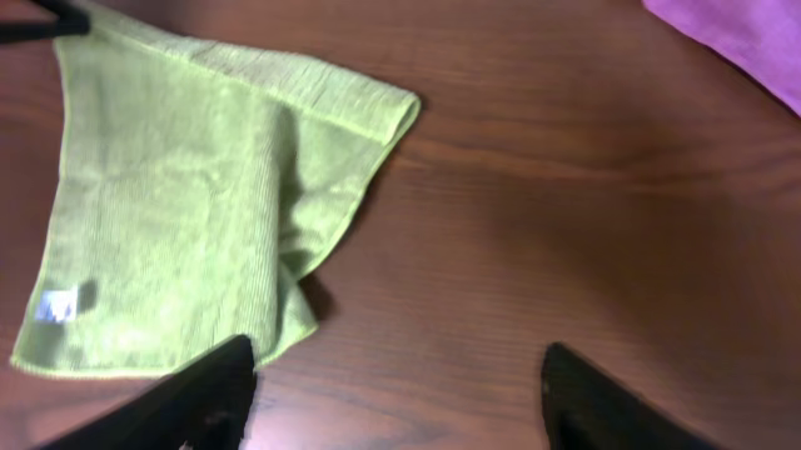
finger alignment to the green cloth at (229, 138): left by 133 mm and up by 0 mm
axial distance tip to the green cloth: 244 mm
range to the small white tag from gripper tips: 320 mm
